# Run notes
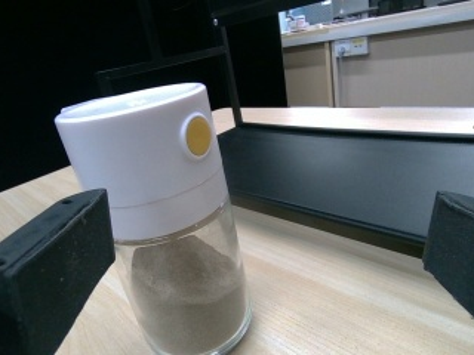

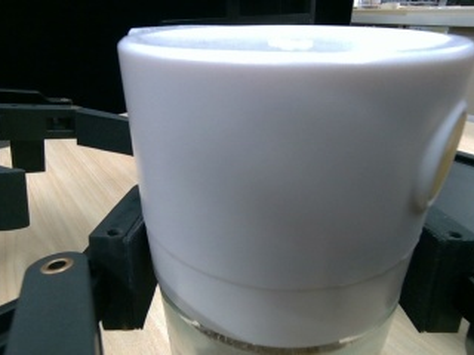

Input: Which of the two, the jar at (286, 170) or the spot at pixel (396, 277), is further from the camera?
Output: I think the spot at pixel (396, 277).
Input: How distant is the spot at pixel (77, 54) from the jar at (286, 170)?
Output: Looks like 132.1 cm.
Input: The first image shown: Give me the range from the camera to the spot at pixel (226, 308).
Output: The spot at pixel (226, 308) sits about 13.9 cm away.
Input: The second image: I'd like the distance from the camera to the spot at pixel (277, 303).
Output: The camera is 6.0 cm from the spot at pixel (277, 303).
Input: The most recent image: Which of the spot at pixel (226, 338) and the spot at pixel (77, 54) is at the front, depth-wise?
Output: the spot at pixel (226, 338)
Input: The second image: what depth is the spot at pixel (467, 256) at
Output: The camera is 7.0 cm from the spot at pixel (467, 256).
